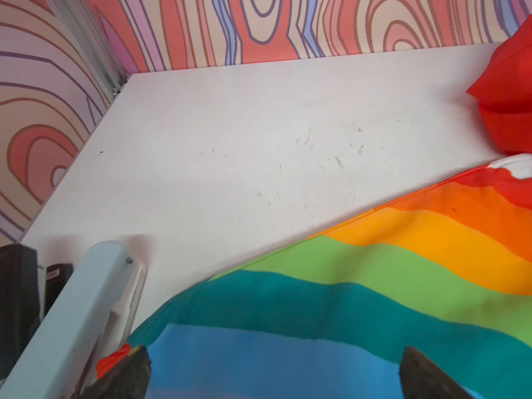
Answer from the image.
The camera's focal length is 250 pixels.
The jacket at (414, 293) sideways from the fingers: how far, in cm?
9.2 cm right, more or less.
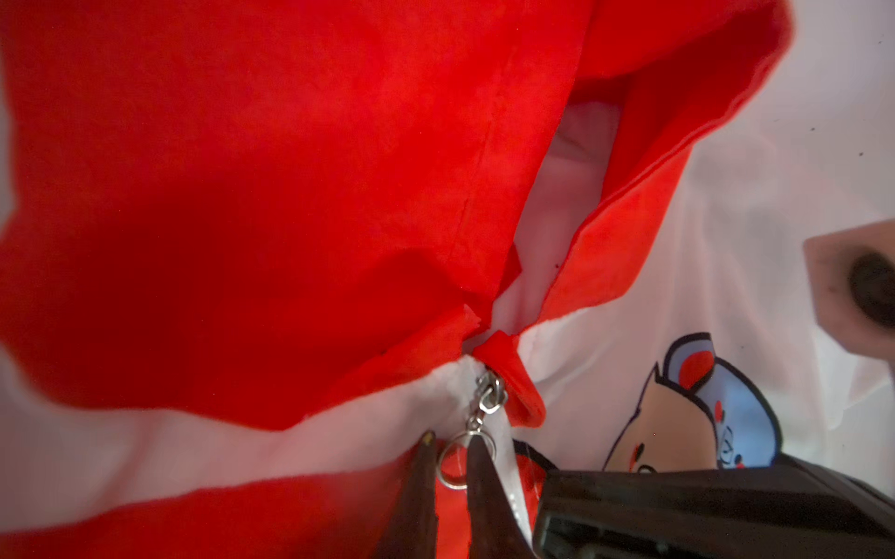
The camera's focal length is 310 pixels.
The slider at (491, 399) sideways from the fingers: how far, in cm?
1.5 cm right, more or less.
